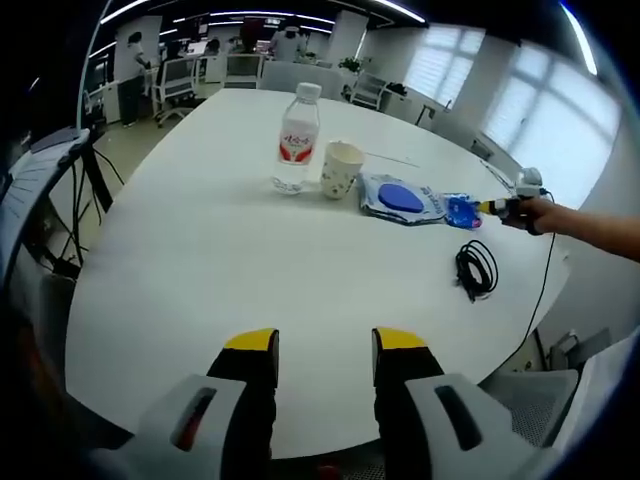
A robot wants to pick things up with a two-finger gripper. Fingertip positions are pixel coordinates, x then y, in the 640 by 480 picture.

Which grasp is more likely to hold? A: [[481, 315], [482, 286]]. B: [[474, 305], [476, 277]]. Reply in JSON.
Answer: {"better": "B", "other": "finger_hits_object"}

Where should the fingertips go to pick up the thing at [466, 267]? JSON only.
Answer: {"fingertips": [[479, 281], [490, 299]]}

